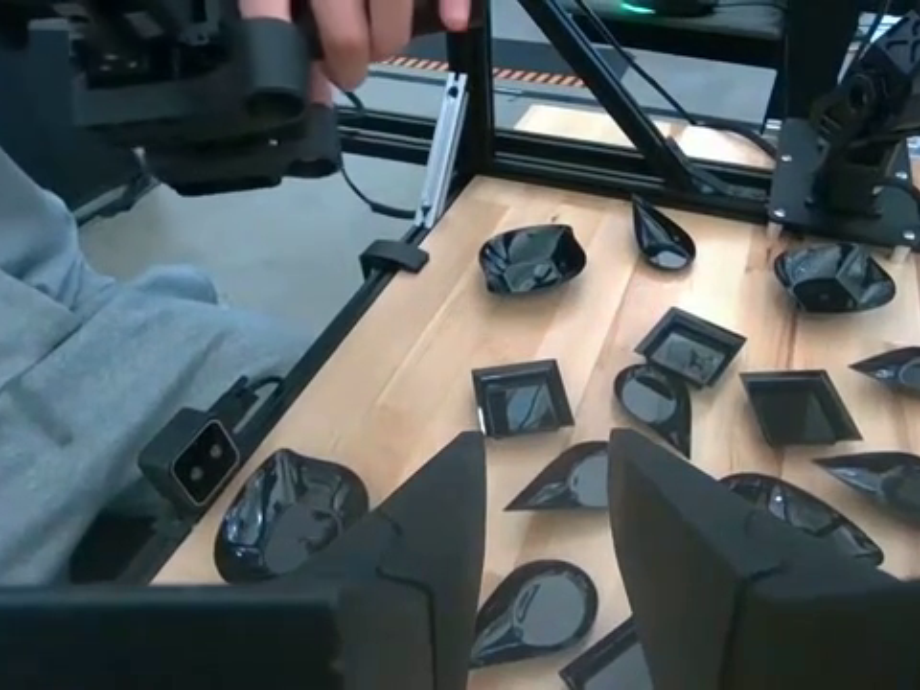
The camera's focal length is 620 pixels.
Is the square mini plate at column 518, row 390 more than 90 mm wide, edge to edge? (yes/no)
No
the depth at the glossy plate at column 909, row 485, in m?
0.374 m
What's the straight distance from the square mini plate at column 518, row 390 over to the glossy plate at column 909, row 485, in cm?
25.0 cm
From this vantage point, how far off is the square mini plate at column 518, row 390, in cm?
44.1 cm
